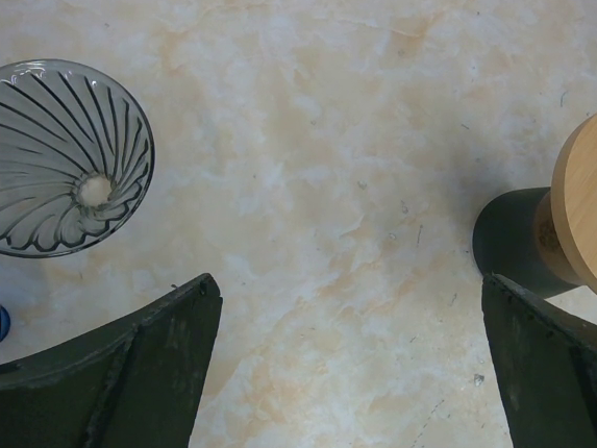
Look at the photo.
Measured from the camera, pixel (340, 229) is 34.6 cm away.
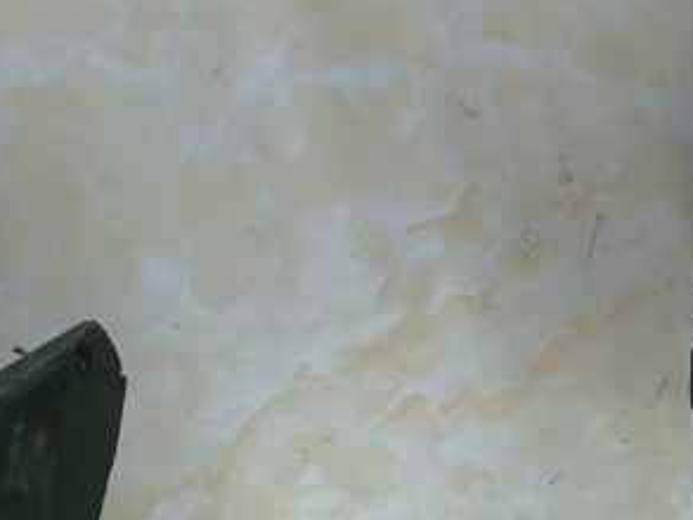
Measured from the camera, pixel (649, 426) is 34.3 cm away.
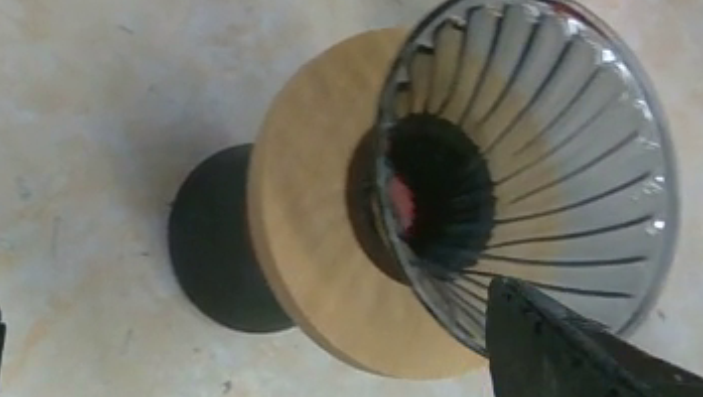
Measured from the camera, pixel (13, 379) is 35.6 cm away.
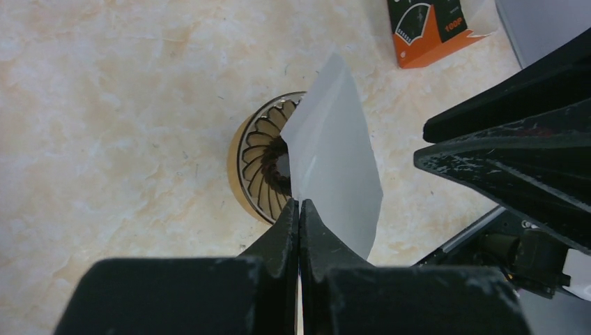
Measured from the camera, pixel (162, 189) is 38.9 cm away.
